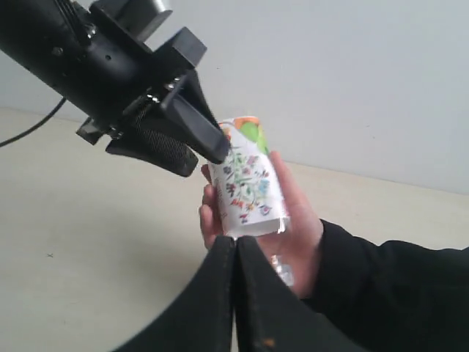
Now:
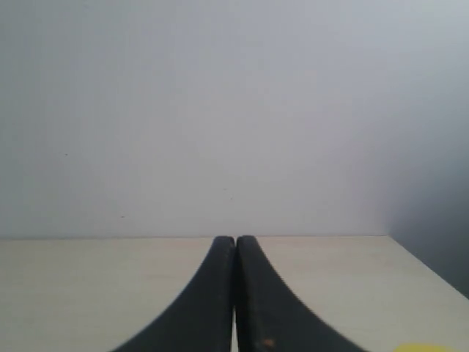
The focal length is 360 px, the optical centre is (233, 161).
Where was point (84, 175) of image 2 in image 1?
[233, 93]
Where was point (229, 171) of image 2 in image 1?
[379, 111]
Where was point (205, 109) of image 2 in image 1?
[368, 37]
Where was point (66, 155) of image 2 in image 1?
[220, 71]
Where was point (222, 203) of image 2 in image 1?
[363, 143]
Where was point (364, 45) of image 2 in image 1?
out of view
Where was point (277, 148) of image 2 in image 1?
[445, 92]
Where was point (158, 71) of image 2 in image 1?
out of view
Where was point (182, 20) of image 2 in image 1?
out of view
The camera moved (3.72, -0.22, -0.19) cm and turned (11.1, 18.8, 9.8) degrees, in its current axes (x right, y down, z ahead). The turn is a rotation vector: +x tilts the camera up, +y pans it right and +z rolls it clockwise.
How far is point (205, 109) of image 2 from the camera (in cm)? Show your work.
In image 1: (368, 37)
Lens distortion: small
With the camera's turn undone = (368, 37) rotated by (-11.1, -18.8, -9.8) degrees = (226, 107)
Disparity in x = 226 - 205 = 21 px
Pixels from centre = 226 - 233 = -7 px
Depth = (focal length · move right - pixels from centre · move ahead) / disparity = (360 · 3.72 - (-7) · (-0.19)) / 21 = (1339.2 - 1.33) / 21 = 1337.87 / 21 = 63.7 cm
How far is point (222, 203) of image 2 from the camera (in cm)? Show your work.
In image 1: (363, 143)
Lens distortion: small
With the camera's turn undone = (363, 143) rotated by (-11.1, -18.8, -9.8) degrees = (241, 201)
Disparity in x = 241 - 222 = 19 px
Pixels from centre = 241 - 233 = 8 px
Depth = (focal length · move right - pixels from centre · move ahead) / disparity = (360 · 3.72 - 8 · (-0.19)) / 19 = (1339.2 - (-1.52)) / 19 = 1340.72 / 19 = 70.6 cm
